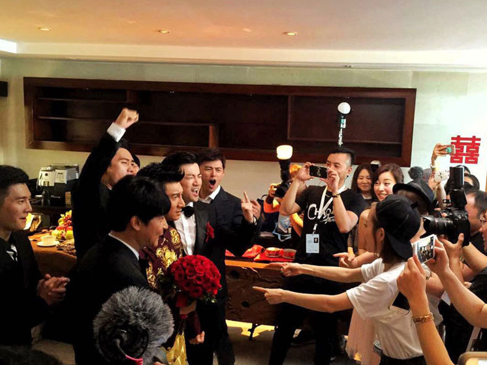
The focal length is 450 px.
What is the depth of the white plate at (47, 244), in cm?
358.6
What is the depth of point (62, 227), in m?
3.785
